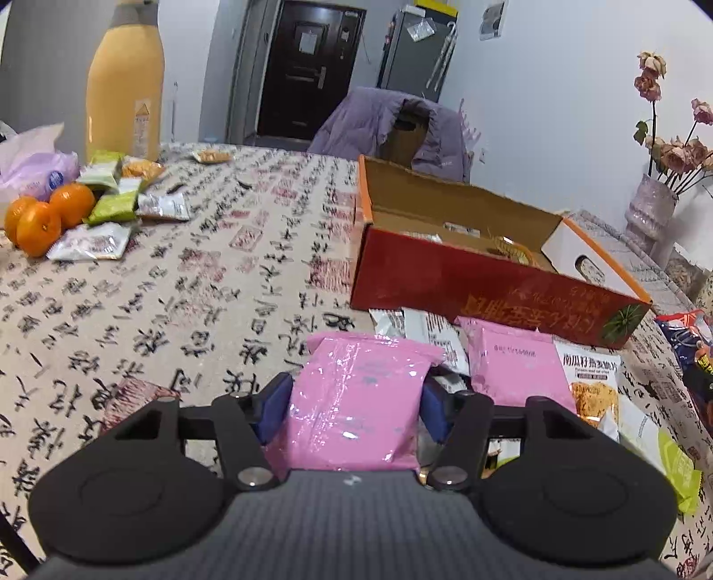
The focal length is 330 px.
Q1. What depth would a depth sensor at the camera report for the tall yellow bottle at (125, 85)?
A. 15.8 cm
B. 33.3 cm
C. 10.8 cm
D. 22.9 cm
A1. B. 33.3 cm

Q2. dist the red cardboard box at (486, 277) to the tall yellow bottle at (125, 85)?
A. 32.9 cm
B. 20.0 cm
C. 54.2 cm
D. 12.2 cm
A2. C. 54.2 cm

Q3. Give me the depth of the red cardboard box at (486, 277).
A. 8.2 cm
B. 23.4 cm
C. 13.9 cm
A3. B. 23.4 cm

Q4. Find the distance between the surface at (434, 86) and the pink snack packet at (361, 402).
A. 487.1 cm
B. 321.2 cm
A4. B. 321.2 cm

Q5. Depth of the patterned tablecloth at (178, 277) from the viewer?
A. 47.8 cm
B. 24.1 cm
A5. B. 24.1 cm

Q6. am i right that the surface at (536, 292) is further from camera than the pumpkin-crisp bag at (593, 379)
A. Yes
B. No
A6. A. Yes

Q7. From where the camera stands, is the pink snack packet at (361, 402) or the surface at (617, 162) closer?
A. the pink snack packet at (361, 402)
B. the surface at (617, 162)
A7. A. the pink snack packet at (361, 402)

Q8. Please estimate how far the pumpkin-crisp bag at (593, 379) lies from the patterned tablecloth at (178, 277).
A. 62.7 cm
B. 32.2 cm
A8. B. 32.2 cm

